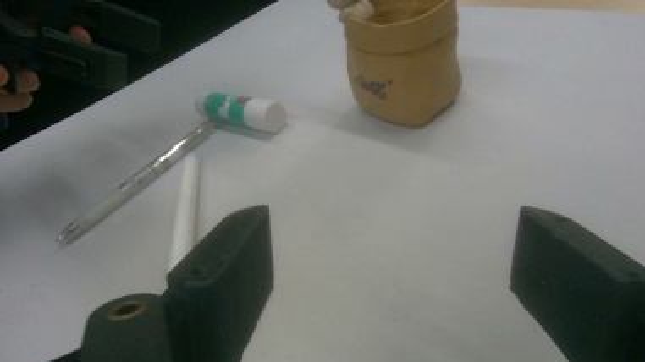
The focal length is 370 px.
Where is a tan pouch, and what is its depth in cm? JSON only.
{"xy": [407, 65], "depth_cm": 23.8}
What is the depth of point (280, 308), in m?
0.190
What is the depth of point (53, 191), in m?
0.325
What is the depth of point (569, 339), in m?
0.079
